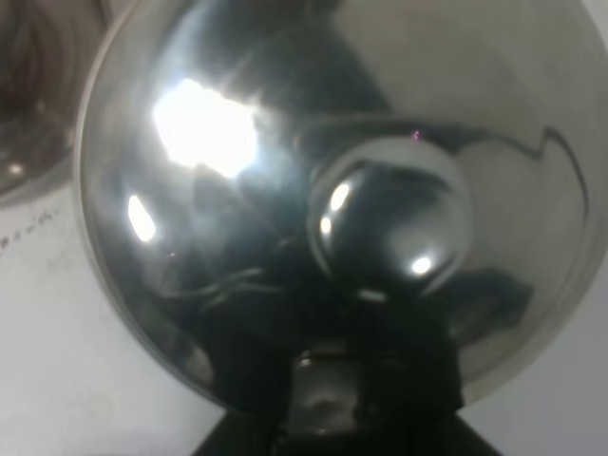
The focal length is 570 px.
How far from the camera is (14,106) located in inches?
6.01

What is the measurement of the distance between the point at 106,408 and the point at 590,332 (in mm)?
141

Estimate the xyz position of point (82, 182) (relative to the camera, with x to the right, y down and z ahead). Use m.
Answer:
(-0.062, -0.014, 0.163)

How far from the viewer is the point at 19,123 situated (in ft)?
0.506

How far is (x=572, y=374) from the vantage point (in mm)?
170

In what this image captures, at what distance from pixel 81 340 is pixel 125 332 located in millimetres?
12

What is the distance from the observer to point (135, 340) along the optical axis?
0.522 feet

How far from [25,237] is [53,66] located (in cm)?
4.7

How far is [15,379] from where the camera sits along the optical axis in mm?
156

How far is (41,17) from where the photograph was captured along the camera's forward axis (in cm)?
14.8

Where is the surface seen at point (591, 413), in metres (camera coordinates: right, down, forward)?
(0.084, 0.053, 0.169)

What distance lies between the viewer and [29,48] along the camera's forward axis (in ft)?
0.480

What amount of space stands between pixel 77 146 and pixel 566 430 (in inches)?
6.40

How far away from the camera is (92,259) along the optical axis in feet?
0.530

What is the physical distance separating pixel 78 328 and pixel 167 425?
36 mm

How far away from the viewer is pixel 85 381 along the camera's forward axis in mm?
157

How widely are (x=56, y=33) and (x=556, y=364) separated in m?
0.168

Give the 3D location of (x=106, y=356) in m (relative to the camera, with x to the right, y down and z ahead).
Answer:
(-0.054, 0.034, 0.159)
